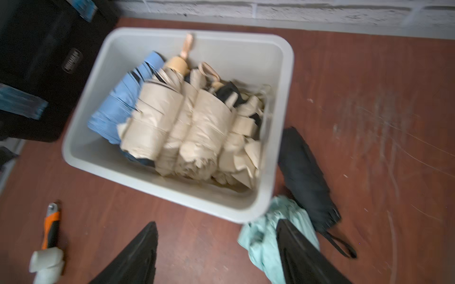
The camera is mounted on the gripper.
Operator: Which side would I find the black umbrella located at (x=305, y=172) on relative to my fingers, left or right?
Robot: right
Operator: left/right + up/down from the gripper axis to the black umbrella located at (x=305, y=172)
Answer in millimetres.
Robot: right by 134 millimetres; down by 67 millimetres
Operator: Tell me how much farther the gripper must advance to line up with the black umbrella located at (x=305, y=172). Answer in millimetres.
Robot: 141 millimetres
